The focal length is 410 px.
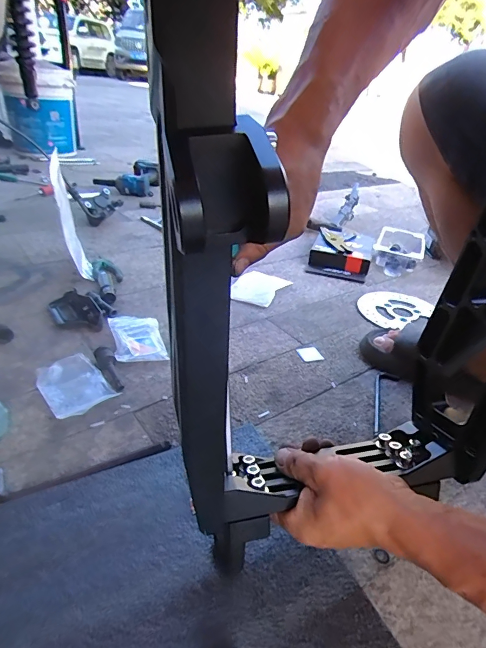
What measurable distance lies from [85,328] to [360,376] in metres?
0.44

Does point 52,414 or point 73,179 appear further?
point 73,179

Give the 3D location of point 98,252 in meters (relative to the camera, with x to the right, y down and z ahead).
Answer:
(-0.312, -0.154, 0.880)

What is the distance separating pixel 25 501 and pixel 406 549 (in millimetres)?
335

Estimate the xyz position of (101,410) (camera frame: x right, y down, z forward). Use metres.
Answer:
(-0.176, 0.107, 0.506)

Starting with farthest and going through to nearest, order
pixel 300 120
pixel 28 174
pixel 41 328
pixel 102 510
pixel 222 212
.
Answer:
pixel 28 174
pixel 41 328
pixel 102 510
pixel 300 120
pixel 222 212

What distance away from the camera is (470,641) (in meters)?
0.33

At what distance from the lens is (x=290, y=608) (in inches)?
12.95

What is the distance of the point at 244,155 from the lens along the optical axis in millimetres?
154

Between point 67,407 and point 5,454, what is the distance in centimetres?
8.2

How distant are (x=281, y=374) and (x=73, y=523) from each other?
0.33 meters

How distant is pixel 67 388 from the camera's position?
52.7cm

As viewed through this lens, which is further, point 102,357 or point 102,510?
point 102,357

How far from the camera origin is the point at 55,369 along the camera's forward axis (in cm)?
54.6

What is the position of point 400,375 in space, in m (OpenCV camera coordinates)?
(0.234, 0.076, 0.608)

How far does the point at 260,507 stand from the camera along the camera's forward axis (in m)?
0.32

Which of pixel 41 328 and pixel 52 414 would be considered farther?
pixel 41 328

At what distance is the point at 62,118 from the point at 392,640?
1802mm

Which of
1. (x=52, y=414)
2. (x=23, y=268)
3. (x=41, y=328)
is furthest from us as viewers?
(x=23, y=268)

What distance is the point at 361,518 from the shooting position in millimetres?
285

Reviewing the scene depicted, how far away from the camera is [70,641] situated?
0.985 ft

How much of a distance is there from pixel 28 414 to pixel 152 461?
7.01 inches

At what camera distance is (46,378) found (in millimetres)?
537
